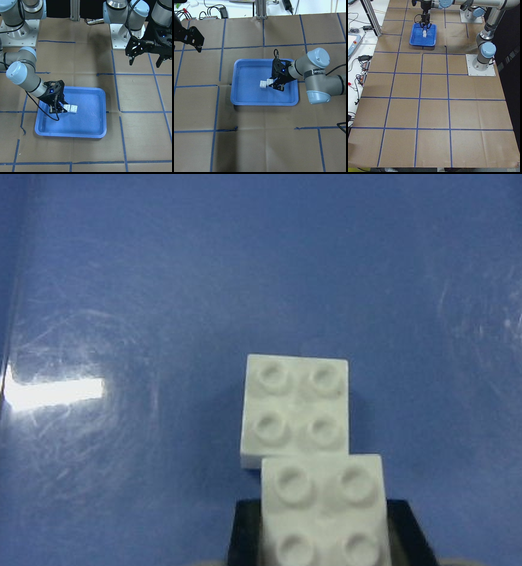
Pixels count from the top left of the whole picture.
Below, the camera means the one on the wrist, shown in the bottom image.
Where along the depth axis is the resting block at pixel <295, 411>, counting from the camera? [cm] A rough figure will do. 17 cm
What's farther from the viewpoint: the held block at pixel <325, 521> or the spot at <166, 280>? the spot at <166, 280>
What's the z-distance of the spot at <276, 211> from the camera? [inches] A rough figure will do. 9 in
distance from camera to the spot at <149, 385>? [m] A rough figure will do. 0.19 m
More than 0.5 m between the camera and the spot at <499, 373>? no
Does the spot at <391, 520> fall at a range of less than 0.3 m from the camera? yes
